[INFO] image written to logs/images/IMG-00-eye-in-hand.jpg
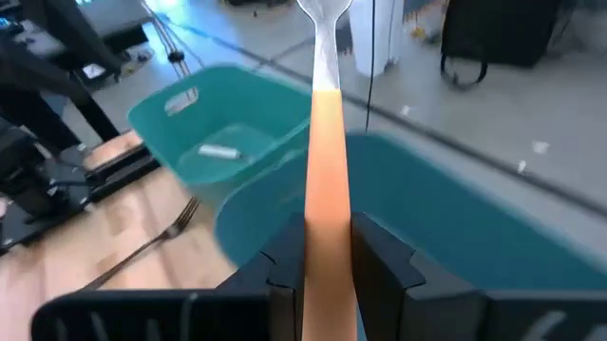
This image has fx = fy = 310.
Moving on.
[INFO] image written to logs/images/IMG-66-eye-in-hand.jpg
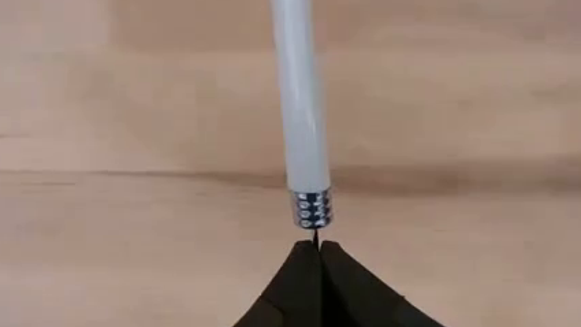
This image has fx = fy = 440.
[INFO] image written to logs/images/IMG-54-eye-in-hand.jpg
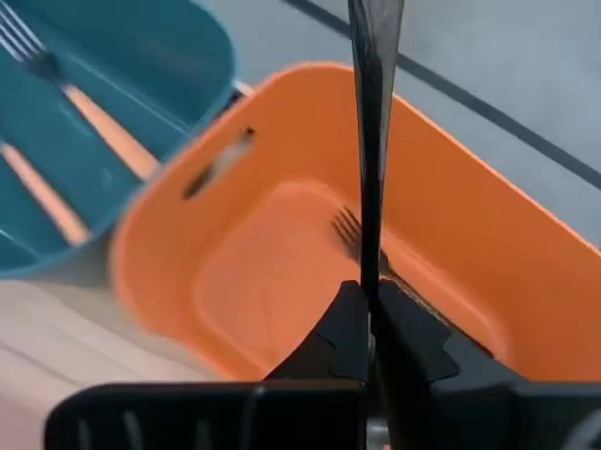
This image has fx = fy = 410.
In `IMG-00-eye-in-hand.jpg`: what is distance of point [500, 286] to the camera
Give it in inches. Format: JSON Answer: {"value_in": 9.8}
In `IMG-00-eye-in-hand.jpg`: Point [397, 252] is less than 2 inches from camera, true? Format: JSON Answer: {"value": false}
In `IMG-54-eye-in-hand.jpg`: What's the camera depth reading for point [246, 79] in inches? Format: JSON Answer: {"value_in": 54.3}
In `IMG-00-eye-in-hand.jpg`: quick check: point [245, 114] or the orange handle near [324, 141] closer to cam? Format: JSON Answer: {"value": "orange handle near [324, 141]"}
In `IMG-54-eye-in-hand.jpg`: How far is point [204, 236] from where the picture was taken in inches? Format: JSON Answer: {"value_in": 11.3}
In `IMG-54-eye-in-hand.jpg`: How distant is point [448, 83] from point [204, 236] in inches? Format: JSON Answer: {"value_in": 59.3}
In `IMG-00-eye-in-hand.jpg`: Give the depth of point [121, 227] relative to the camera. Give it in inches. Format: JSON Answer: {"value_in": 17.6}
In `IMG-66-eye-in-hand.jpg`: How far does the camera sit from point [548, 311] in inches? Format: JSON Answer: {"value_in": 6.9}
